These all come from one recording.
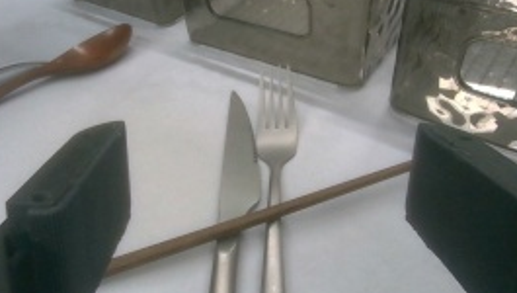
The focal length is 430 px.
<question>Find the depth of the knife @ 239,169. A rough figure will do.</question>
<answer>24 cm</answer>
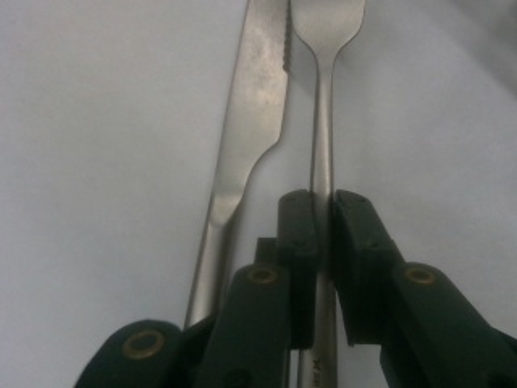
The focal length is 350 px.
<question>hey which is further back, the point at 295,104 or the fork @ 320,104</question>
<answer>the point at 295,104</answer>
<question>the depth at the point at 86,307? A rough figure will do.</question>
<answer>14 cm</answer>
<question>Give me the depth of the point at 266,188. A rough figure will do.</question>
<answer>13 cm</answer>
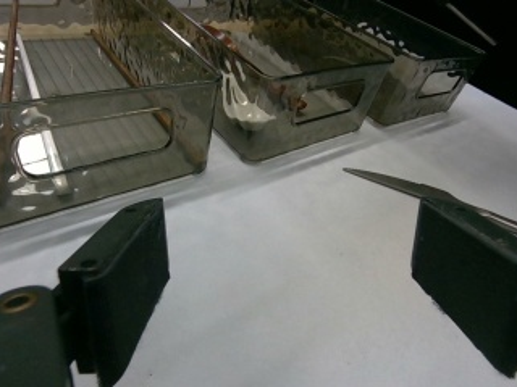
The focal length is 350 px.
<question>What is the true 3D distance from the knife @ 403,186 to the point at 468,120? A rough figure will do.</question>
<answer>22 cm</answer>
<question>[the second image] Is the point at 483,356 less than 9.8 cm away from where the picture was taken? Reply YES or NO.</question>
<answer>YES</answer>
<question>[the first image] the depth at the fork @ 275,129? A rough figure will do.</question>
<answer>26 cm</answer>
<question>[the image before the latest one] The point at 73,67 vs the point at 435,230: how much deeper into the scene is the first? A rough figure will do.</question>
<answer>2 cm</answer>
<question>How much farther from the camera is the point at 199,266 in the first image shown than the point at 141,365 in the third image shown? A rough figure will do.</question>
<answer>4 cm</answer>
